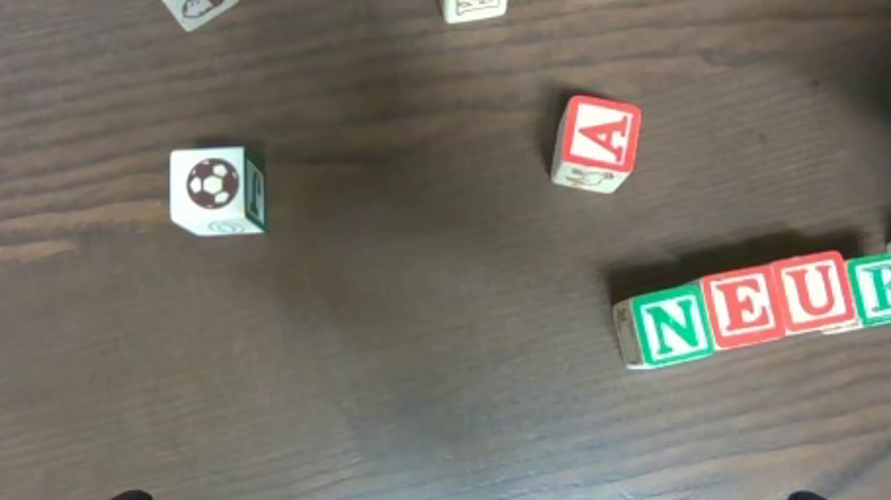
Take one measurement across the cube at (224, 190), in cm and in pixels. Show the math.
True size ≈ 3.7 cm
Opposite edges: (170, 193), (263, 189)
Apparent size = √((263 − 170)² + (193 − 189)²) = 93 px
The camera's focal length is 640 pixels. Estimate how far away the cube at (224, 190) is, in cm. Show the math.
Depth = focal length × true size / apparent size = 640 × 3.7 / 93 = 25.5 cm
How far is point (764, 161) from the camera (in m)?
0.292
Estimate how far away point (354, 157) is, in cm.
28.8
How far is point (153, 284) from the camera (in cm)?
28.0
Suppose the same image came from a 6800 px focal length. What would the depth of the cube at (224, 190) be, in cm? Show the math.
Depth = focal length × true size / apparent size = 6800 × 3.7 / 93 = 270.5 cm
